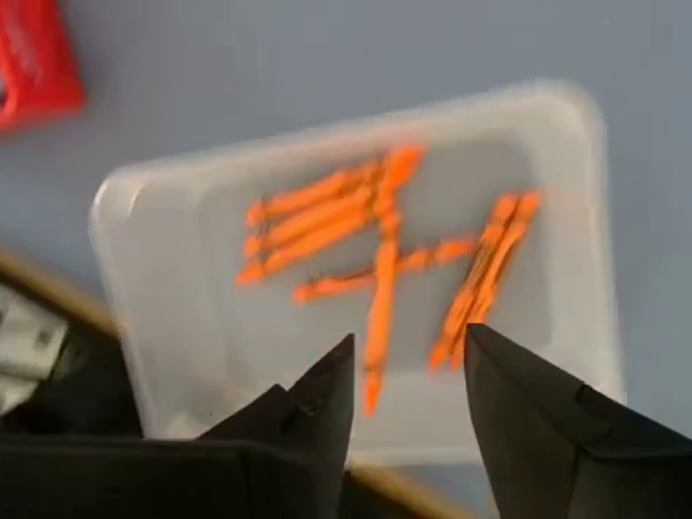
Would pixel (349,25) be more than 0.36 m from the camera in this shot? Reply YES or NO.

NO

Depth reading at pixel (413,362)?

~0.242 m

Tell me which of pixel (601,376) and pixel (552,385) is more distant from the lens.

Pixel (601,376)

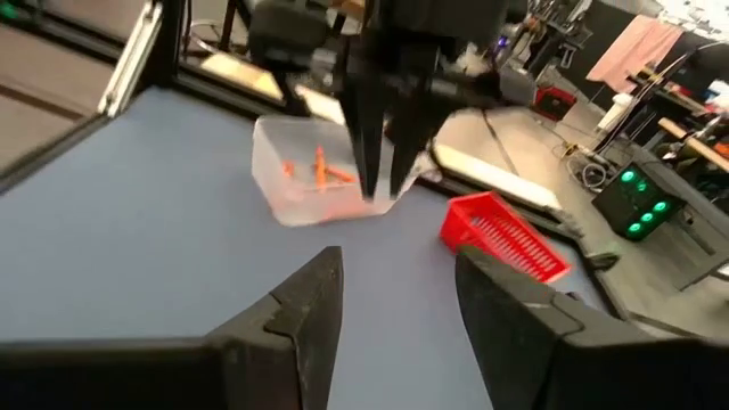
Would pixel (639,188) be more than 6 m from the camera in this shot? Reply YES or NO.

NO

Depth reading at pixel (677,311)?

~2.351 m

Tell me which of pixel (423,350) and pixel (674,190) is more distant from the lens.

Pixel (674,190)

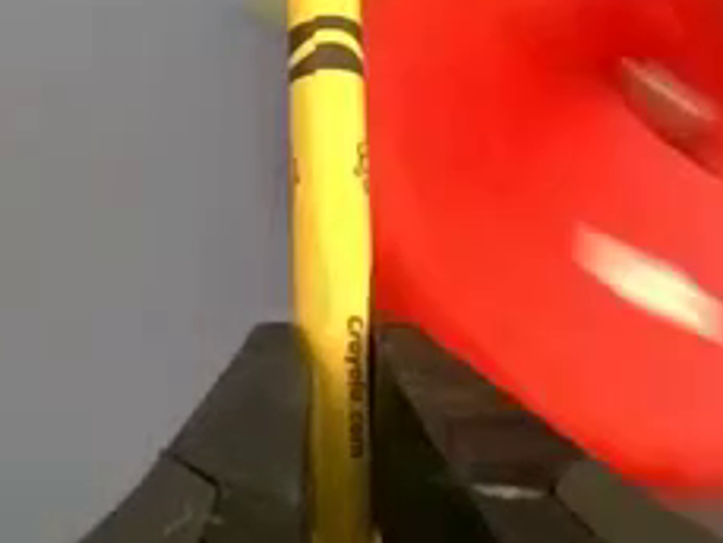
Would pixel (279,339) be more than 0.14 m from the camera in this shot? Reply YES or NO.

NO

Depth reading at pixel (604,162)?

~0.224 m

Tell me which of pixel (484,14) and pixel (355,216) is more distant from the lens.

Pixel (484,14)

